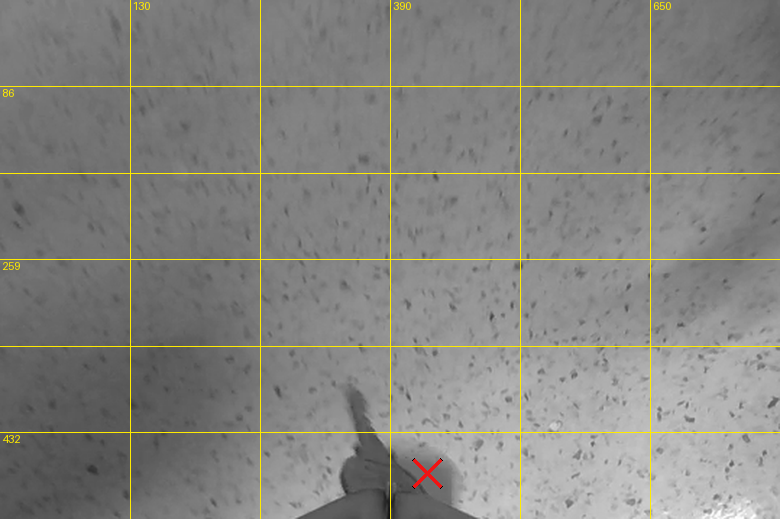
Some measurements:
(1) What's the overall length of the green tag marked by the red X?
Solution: 1.0 inches
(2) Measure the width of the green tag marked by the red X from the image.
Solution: 0.5 inches
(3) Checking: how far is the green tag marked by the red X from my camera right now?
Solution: 8.2 inches
